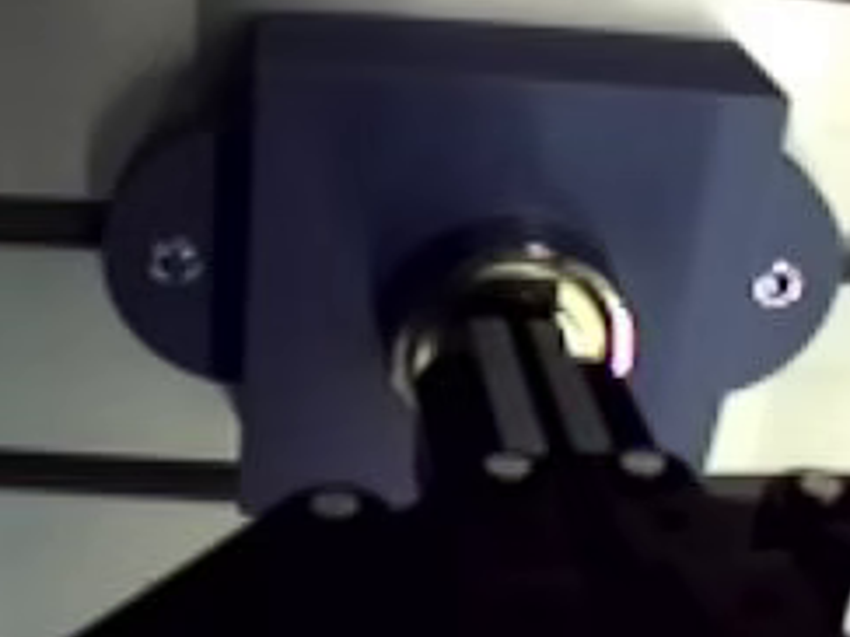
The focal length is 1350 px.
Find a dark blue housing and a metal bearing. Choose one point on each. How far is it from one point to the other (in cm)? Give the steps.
Dark blue housing: at (498, 134), depth ≈ 18.0 cm
Metal bearing: at (515, 257), depth ≈ 18.2 cm
Gap in the image plane ≈ 1.7 cm
Depth gap = 18.2 − 18.0 = 0.2 cm
Distance = √(gap in the image plane² + depth gap²) = √(1.7² + 0.2²) = 1.7 cm
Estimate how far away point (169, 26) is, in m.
0.20
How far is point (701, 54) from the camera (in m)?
0.19
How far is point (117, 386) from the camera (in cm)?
22.7
